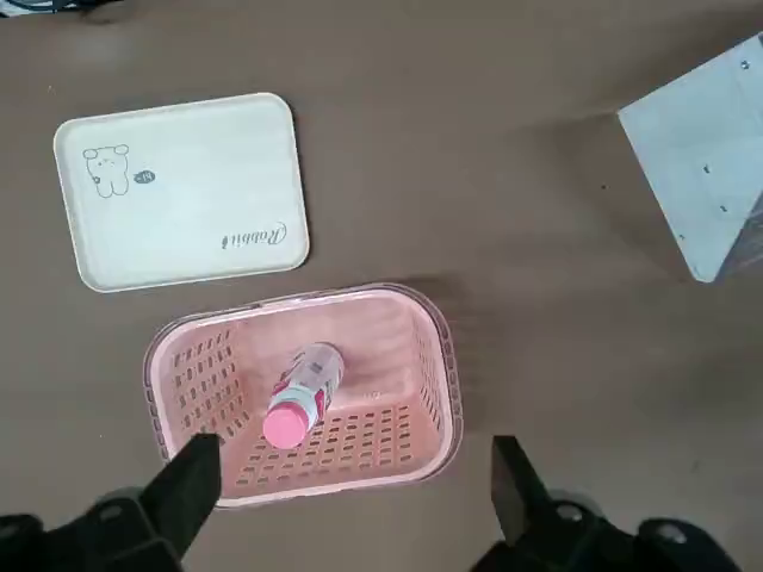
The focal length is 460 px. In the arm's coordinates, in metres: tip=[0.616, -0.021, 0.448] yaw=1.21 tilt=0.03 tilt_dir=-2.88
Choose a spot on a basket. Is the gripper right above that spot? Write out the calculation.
Basket: pixel (435, 370)
Going straight down, the gripper lands at: (390, 297)
Error right in the image ≈ 0.046 m
Error up in the image ≈ -0.052 m
Image right, in the arm's axes = (cos(yaw), sin(yaw)) = (cos(1.21), sin(1.21)) = (0.353, 0.936)
Image up, in the arm's axes = (-sin(yaw), cos(yaw)) = (-0.936, 0.353)
Move = error right × image right + error up × image up = 0.046 × (0.353, 0.936) + (-0.052) × (-0.936, 0.353) = (0.065, 0.025) m
New position = tip + move = (0.616, -0.021) + (0.065, 0.025) = (0.681, 0.004) m
Length of the move = √(0.065² + 0.025²) = 0.070 m
Lined up (within 0.02 m)? 0.070 ≥ 0.02, so no
